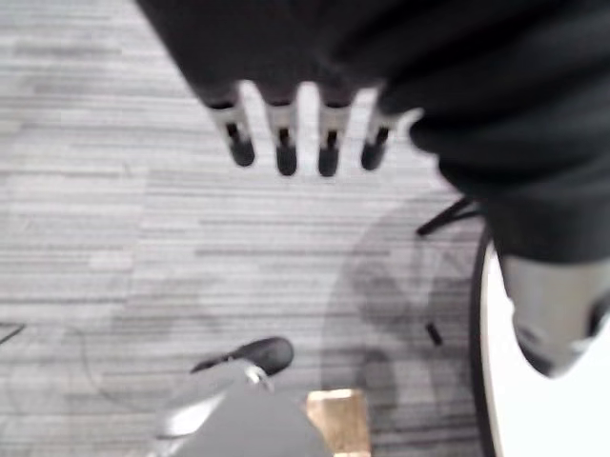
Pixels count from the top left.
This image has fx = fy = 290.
<question>between pixel x=492, y=111 and the floor at x=113, y=248 which is further from camera
(A) the floor at x=113, y=248
(B) pixel x=492, y=111</question>
<answer>A</answer>
<question>For this image, determine the depth of pixel x=73, y=314.
(A) 21.2 in
(B) 14.9 in</question>
<answer>A</answer>
<question>Determine the distance from the floor at x=113, y=248 to pixel x=249, y=438.
(A) 6.3 in
(B) 37.6 in
(C) 20.7 in
(D) 11.4 in</question>
<answer>C</answer>
<question>Which one is farther, camera-wise: pixel x=403, y=177 or pixel x=127, y=442?
(A) pixel x=403, y=177
(B) pixel x=127, y=442</question>
<answer>A</answer>
<question>Quick one: depth of pixel x=119, y=308?
(A) 42.7 in
(B) 84.5 in
(C) 21.6 in</question>
<answer>C</answer>
<question>please estimate depth for pixel x=249, y=438
(A) 4.6 in
(B) 8.4 in</question>
<answer>B</answer>
<question>How far is it from pixel x=403, y=177 over to pixel x=119, y=308?
(A) 6.6 in
(B) 52.6 in
(C) 26.3 in
(D) 13.1 in</question>
<answer>C</answer>
<question>Is pixel x=83, y=272 more than 43 in from where the picture was taken?
(A) No
(B) Yes</question>
<answer>A</answer>
